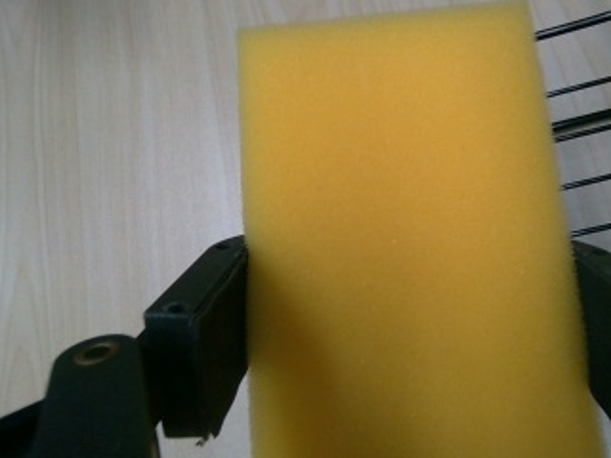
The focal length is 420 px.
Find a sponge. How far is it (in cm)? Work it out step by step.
Pixel: (415, 325)
Edge pixels: (246, 240), (563, 229)
Apparent size = √((563 - 246)² + (240 - 229)²) = 317 px
True size ≈ 6.4 cm
Depth = focal length · true size / apparent size = 420 · 6.4 / 317 = 8.5 cm
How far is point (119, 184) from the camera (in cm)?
21.9
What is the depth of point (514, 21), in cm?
7.6
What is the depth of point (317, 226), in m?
0.08
